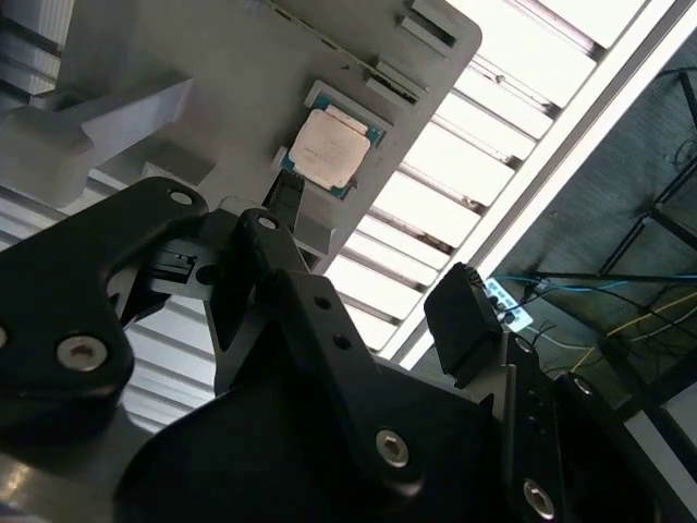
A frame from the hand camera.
The spot at pixel (x=236, y=96) lies at roughly 0.274 m from the camera.
The distance from the camera to the spot at pixel (x=600, y=177) is 1.148 m.
The distance from the camera to the spot at pixel (x=521, y=352) is 0.115 m.
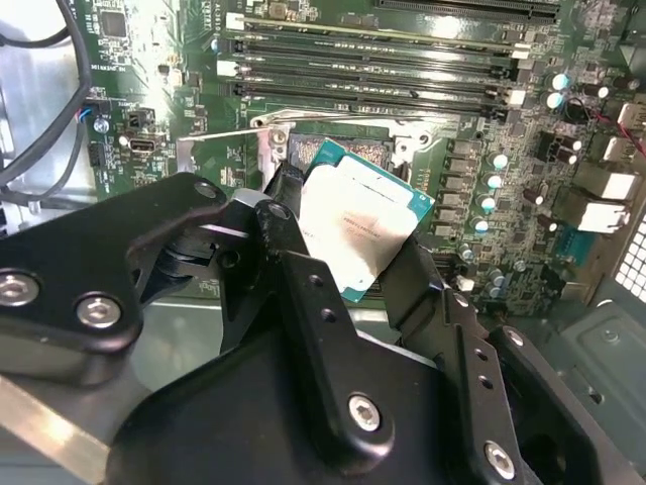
The spot at pixel (x=367, y=89) lies at roughly 0.217 m from the camera.
The distance from the camera to the spot at pixel (x=286, y=334) is 0.080 m.
The distance from the camera to the spot at pixel (x=558, y=69) is 0.215 m.
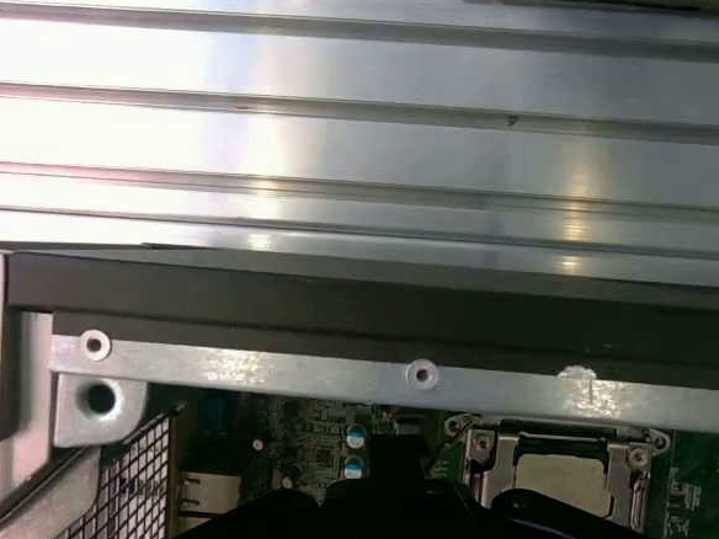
The spot at pixel (x=60, y=286) lies at roughly 0.074 m from the camera.
The distance from the camera to the spot at pixel (x=442, y=469) is 0.227 m.
The distance from the camera to the spot at pixel (x=176, y=428) is 0.196 m.
